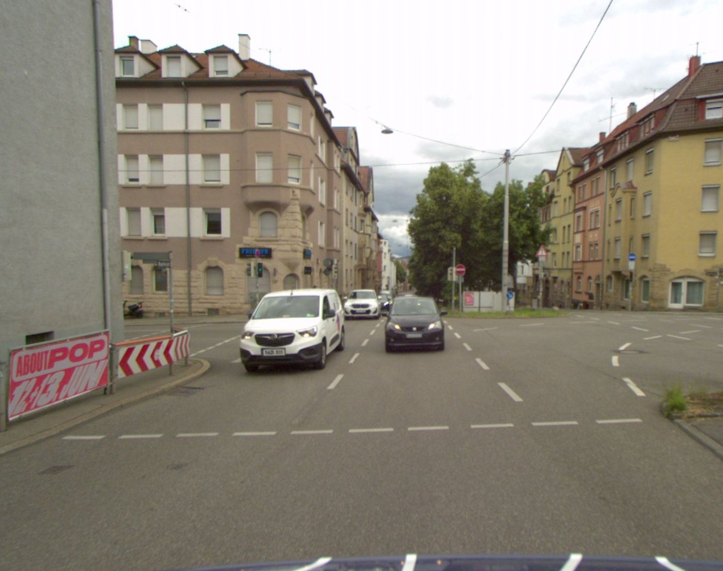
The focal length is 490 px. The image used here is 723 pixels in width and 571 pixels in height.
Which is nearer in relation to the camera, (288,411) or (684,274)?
(288,411)

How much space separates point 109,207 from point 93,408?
5.59 metres

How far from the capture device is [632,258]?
1354 inches

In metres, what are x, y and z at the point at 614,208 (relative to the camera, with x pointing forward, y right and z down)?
(40.37, 22.01, -6.66)

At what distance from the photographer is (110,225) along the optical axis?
39.1ft

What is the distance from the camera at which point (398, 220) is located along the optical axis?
43788mm

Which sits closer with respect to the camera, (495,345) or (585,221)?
(495,345)

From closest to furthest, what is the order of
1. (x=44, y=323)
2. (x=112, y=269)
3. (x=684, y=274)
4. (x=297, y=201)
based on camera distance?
(x=44, y=323), (x=112, y=269), (x=297, y=201), (x=684, y=274)

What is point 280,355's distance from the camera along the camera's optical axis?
10414 mm

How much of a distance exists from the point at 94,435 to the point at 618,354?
10011 millimetres

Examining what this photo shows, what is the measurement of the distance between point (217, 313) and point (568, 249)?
4138 centimetres

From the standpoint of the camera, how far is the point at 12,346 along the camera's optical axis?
9.09 metres

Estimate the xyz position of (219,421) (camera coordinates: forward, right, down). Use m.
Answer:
(7.30, -2.02, 1.99)

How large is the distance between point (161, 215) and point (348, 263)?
76.8 feet

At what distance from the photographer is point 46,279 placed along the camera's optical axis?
993cm

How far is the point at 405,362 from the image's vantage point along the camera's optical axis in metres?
12.0

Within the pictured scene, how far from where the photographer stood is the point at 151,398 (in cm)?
878

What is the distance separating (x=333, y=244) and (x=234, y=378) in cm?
3012

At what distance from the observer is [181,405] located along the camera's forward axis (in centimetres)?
853

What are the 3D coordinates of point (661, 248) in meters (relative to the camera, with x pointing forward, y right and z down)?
(33.87, 22.24, -2.74)

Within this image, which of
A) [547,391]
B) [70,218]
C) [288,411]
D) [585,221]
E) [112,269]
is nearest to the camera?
[547,391]

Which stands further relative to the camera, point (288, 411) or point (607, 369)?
point (607, 369)

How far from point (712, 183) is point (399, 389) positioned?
116 feet
